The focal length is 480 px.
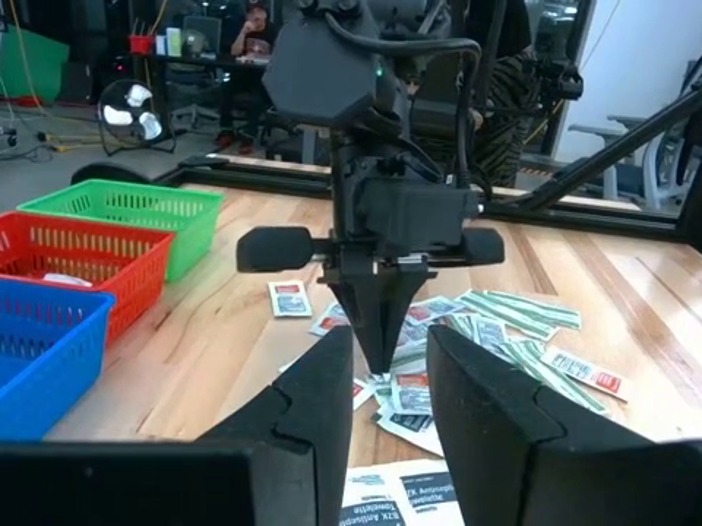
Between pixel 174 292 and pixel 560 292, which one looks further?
pixel 560 292

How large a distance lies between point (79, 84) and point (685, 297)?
515.6 cm

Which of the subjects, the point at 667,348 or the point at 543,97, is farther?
the point at 543,97

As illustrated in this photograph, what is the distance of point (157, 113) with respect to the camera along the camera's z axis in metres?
3.791

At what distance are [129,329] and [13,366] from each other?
3.03 inches

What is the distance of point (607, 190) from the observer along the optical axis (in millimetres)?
2110

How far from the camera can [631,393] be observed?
340mm

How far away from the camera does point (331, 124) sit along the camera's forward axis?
0.243 metres

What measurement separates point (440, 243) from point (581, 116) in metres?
3.875

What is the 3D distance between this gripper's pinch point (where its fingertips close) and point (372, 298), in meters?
0.204

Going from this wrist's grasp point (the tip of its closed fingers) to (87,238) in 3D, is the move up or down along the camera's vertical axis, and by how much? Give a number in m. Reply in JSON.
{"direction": "up", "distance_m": 0.041}

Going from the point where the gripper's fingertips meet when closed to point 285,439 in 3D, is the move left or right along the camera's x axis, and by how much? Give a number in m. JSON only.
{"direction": "left", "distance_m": 0.018}

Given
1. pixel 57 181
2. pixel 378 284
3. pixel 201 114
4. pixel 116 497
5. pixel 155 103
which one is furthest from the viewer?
pixel 201 114

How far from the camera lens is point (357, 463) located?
0.864 feet

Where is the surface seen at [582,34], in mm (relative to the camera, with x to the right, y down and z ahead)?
(1681, -1660, 3425)

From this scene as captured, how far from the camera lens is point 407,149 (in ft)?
1.007

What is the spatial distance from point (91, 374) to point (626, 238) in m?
0.656

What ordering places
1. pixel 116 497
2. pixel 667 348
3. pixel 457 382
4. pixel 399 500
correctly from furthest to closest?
pixel 667 348 → pixel 399 500 → pixel 457 382 → pixel 116 497

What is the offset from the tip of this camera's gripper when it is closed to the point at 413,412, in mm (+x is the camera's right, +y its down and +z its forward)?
(30, 75, 190)

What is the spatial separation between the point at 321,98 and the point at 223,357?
19.7 cm

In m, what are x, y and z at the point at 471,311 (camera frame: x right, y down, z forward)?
(0.109, 0.044, 0.427)

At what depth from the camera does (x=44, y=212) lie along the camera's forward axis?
40.5 centimetres

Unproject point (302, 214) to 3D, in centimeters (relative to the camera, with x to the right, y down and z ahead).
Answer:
(-6.5, -6.5, 63.2)

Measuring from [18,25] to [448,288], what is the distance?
494.7 centimetres

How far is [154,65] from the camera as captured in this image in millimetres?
3932

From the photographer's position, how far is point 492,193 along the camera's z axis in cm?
68.3
